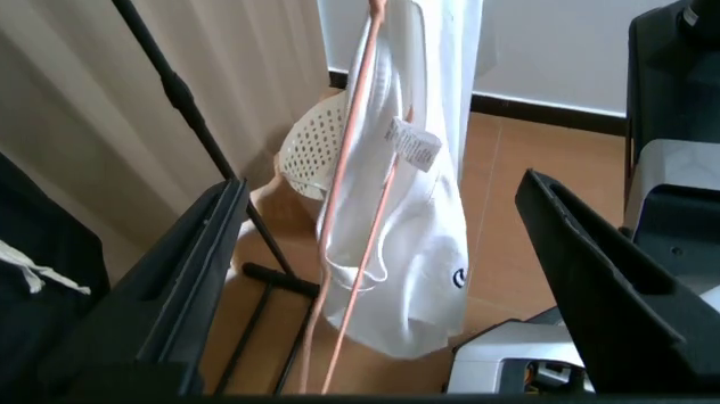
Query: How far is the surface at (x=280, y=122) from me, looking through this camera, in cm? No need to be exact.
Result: 136 cm.
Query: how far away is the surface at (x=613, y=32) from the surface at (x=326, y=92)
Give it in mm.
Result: 1069 mm.
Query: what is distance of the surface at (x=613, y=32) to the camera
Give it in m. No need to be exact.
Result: 1.10 m.
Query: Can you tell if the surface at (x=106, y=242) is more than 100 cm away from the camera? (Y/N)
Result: N.
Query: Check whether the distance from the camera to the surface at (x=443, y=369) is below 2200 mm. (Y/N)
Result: Y.
